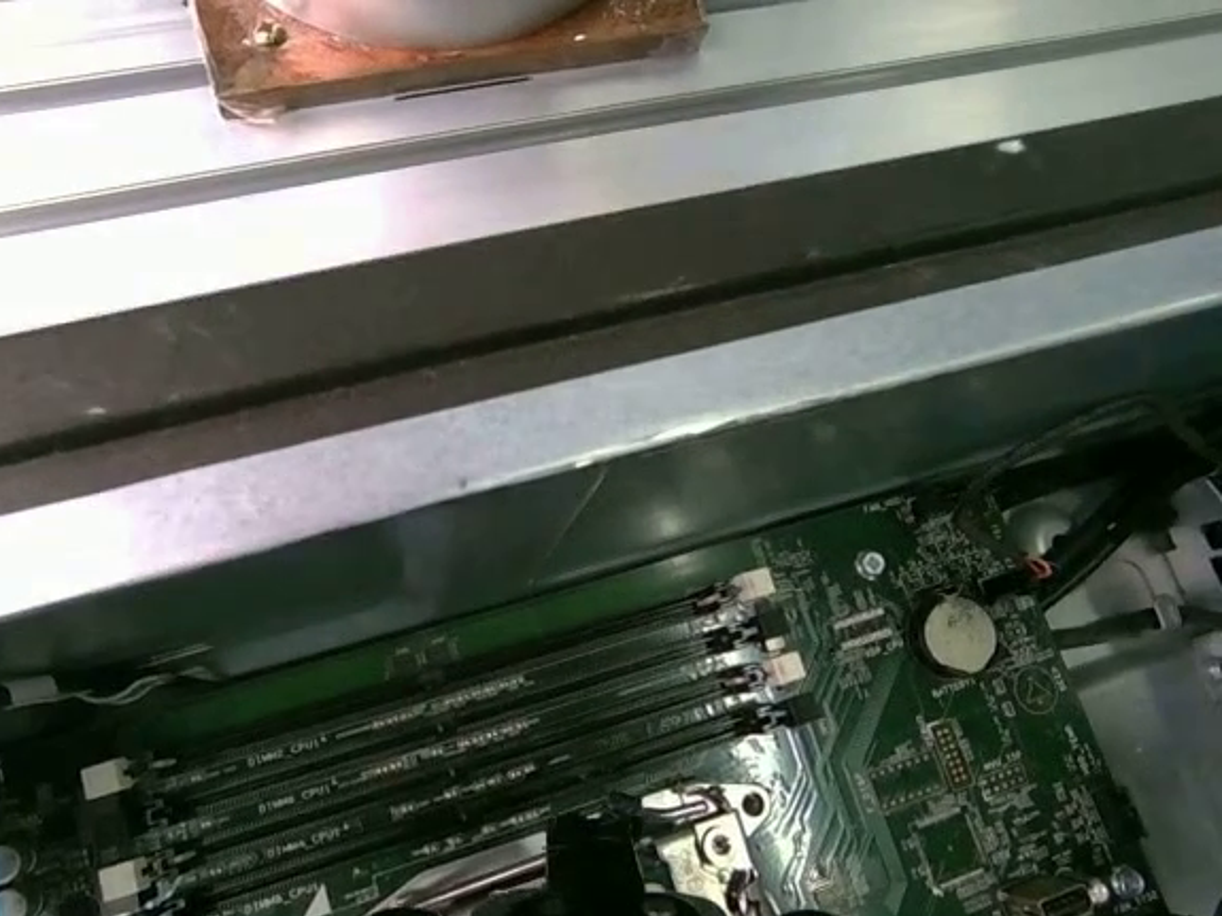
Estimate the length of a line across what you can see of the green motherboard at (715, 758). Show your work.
Real span ≈ 27.2 cm
Endpoints: (1, 758), (1101, 758)
Span in the image = 1101 - 1 = 1100 px
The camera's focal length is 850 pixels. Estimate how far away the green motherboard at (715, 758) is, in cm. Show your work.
Distance from the camera = focal length * real span / span in the image = 850 * 27.2 / 1100 = 21.0 cm
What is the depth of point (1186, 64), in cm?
30.8
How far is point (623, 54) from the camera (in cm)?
27.7
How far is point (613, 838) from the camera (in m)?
0.131
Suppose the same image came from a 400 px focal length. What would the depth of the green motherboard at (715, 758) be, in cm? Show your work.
Distance from the camera = focal length * real span / span in the image = 400 * 27.2 / 1100 = 9.9 cm
